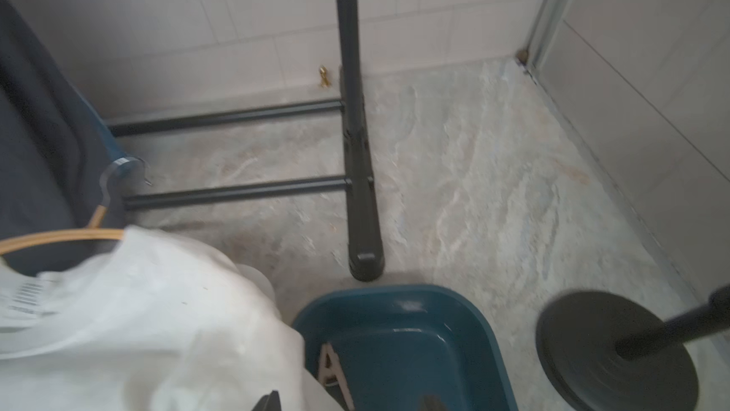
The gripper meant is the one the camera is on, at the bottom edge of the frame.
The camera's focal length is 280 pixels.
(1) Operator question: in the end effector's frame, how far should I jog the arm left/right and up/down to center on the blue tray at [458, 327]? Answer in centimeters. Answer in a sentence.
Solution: To center the blue tray at [458, 327] on the tool axis, the gripper moves 9.7 cm to the right and 8.7 cm down.
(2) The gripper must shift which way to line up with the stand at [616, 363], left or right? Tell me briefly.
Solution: Right!
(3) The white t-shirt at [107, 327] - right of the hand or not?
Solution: no
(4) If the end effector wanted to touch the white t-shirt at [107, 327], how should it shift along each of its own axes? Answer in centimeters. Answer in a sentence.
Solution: Shift 17.0 cm to the left, 4.9 cm down and 9.0 cm forward.
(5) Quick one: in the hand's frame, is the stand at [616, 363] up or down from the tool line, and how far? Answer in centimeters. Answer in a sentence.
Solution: The up/down offset of the stand at [616, 363] from the tool axis, in the gripper's own frame, is 10.3 cm down.
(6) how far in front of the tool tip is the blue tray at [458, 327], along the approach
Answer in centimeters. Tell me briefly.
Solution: 13.4 cm forward.
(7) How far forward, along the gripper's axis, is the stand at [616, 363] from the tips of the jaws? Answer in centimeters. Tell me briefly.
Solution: Still 11.3 cm.
